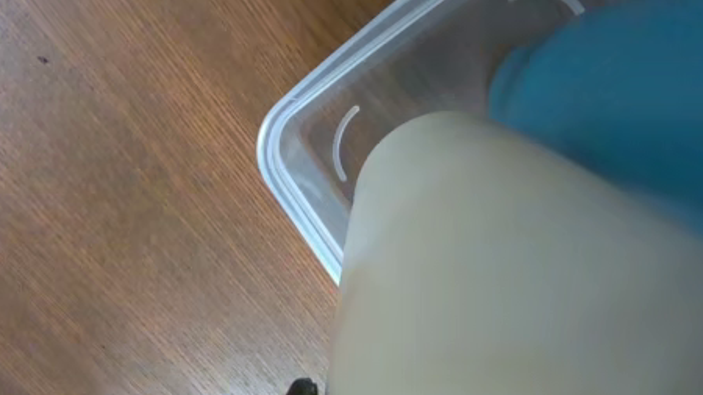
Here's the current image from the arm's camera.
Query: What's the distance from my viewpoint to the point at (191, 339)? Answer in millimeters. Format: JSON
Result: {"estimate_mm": 274}
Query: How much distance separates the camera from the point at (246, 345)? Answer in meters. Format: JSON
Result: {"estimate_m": 0.277}
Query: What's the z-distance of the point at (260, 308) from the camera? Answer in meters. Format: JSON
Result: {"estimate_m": 0.275}
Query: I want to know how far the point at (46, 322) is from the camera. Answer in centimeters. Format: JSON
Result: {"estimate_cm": 26.4}
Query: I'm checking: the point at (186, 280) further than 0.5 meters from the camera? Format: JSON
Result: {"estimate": false}
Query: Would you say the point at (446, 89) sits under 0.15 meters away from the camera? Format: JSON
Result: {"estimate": false}
